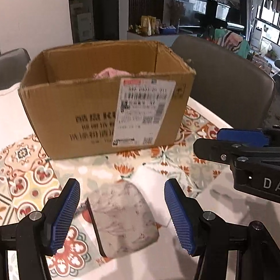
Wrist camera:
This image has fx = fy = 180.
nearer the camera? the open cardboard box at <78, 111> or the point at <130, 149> The open cardboard box at <78, 111>.
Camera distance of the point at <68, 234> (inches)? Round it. 8 inches.
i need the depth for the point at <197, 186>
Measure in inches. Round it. 11 inches.
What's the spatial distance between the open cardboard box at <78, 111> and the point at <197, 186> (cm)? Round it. 21 centimeters.
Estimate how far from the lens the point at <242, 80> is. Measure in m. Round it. 0.38 meters.
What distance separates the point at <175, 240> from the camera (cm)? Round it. 21 centimeters.
